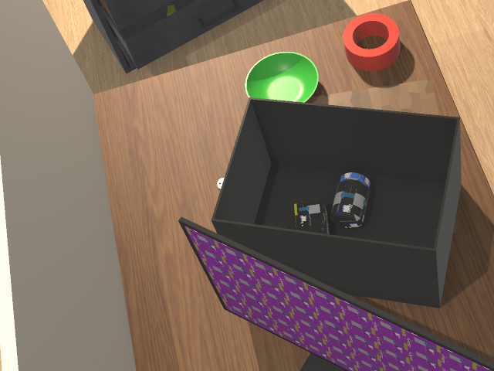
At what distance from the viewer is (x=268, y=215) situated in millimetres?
1889

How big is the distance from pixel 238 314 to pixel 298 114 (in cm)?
38.2

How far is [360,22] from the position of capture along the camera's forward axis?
6.686 feet

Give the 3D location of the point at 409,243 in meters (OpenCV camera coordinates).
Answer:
(0.301, 0.106, 1.799)

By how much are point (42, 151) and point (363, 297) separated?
0.63m

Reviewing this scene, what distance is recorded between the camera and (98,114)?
2110mm

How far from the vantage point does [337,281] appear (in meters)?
1.74

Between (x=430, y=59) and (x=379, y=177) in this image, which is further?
(x=430, y=59)

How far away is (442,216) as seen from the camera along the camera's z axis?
1.58m

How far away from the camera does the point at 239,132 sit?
5.697 feet

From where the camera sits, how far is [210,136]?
2020 mm

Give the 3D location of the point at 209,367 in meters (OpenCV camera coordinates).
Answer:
(-0.067, 0.328, 1.751)

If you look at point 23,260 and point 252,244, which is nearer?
point 23,260

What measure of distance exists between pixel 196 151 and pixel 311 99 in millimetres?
262

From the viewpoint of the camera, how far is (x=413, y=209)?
1834mm

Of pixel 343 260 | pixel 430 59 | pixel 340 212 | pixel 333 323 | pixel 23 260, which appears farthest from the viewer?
pixel 430 59

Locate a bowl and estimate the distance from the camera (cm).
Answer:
(282,77), 205.7 cm

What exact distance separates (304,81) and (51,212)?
72.7cm
